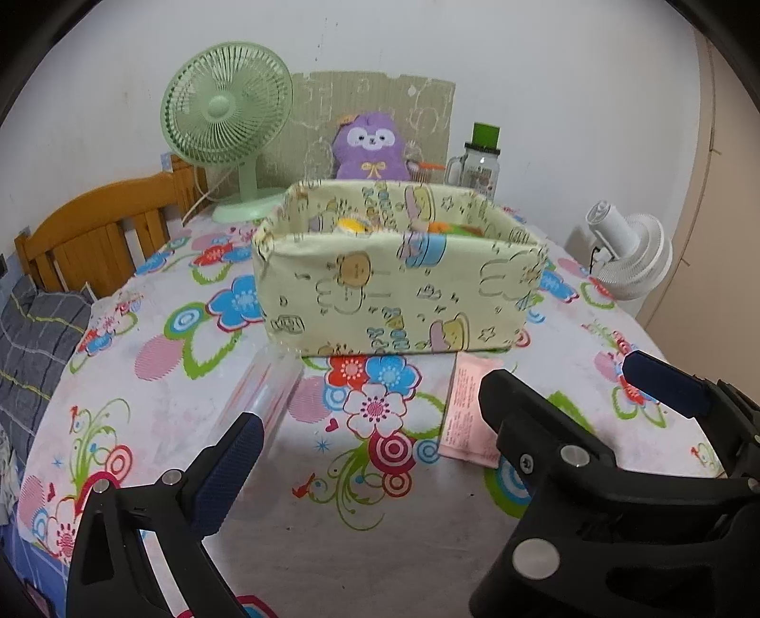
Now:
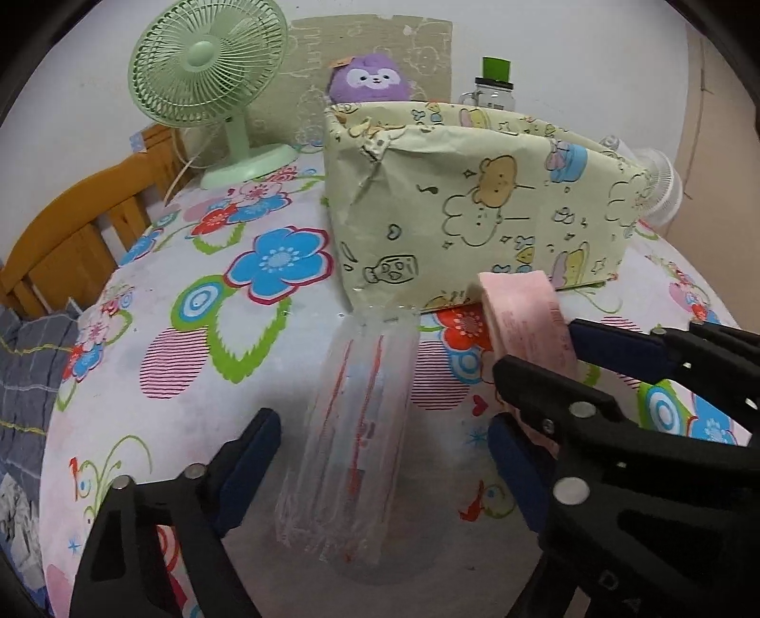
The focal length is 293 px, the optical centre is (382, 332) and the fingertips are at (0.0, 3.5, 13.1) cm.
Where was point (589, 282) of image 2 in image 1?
[483, 347]
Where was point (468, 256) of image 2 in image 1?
[342, 320]
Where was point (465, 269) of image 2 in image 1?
[342, 329]
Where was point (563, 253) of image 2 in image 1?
[437, 322]
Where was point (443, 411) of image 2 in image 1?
[306, 423]
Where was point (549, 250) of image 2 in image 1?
[421, 319]
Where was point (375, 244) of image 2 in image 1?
[274, 307]
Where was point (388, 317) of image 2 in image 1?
[281, 355]
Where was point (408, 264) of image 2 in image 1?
[296, 321]
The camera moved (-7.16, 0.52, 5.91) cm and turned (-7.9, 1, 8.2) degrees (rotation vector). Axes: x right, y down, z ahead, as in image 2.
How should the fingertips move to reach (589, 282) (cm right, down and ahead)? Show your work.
In image 1: (483, 347)
Lens distortion: too large to triangulate
Depth ≈ 16.6 cm
Right of the camera ≈ 14.5 cm
Down from the camera ≈ -3.5 cm
Offset = (right, down, depth) - fingertips = (14.5, -3.5, 16.6) - (0.0, 3.5, 13.1) = (14.5, -7.0, 3.5) cm
Between the fingers? no
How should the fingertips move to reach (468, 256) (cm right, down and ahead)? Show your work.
In image 1: (342, 320)
Lens distortion: small
Corrected for the turn = (342, 320) rotated by (7.9, -1, -8.2) degrees = (332, 285)
Parallax in x = 332 - 468 = -136 px
Pixels from centre = 332 - 382 = -50 px
Depth = (focal length * move right - pixels from centre * move ahead) / parallax = (293 * (-7.16) - (-50) * 5.91) / (-136) = (-2097.88 - (-295.5)) / (-136) = -1802.38 / (-136) = 13.3 cm
Right of the camera ≈ 4.1 cm
Down from the camera ≈ -3.6 cm
Offset = (right, down, depth) - fingertips = (4.1, -3.6, 13.3) - (0.0, 3.5, 13.1) = (4.1, -7.1, 0.2) cm
Between the fingers? no
